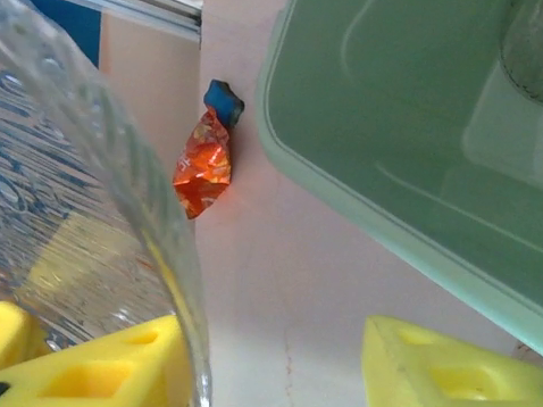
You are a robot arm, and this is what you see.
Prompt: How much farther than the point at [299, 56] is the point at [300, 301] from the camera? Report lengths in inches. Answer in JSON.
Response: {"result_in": 9.5}

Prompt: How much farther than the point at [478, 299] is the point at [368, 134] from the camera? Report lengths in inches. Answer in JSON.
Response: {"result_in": 5.0}

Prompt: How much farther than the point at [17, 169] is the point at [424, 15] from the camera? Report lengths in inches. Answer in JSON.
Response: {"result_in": 6.1}

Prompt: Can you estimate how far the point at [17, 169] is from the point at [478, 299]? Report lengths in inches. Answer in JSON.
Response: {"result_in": 5.8}

